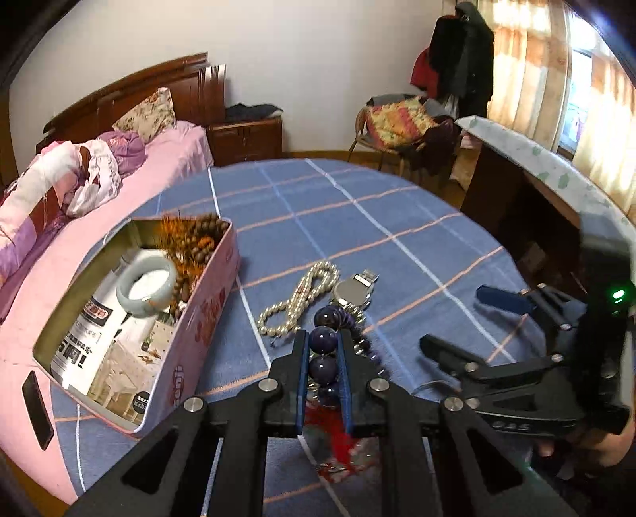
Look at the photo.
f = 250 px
which one is more distant point [439, 176] or point [320, 194] Answer: point [439, 176]
From the camera, how far is point [259, 243] in millimeters? No need to be exact. Answer: 267 mm
Looking at this photo, what's the depth of point [148, 285] in millimeters? No need to be exact. Answer: 208 mm
Is point [243, 393] further back in the scene than point [196, 288]? Answer yes or no. Answer: no
Compute the depth of point [189, 262] in camera coordinates. Measure in millimeters. No need to be exact. Answer: 212 mm
What's the 3D distance point [189, 262] to point [196, 288] in millimeters? No need to be exact. Answer: 75 mm
